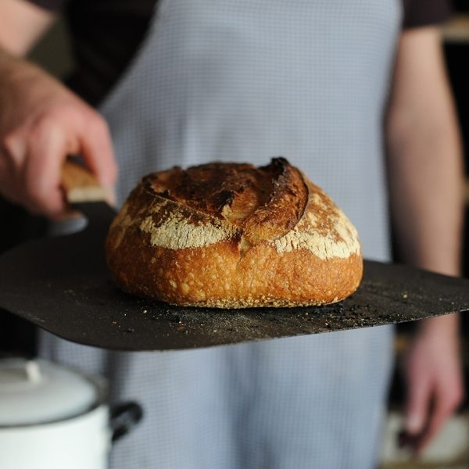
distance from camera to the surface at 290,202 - 92.6 centimetres
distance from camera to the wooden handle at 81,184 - 108.9 centimetres
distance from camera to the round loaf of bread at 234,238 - 90.1 centimetres
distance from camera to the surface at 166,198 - 93.1 centimetres
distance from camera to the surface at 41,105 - 111.2 centimetres
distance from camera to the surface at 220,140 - 133.4 centimetres
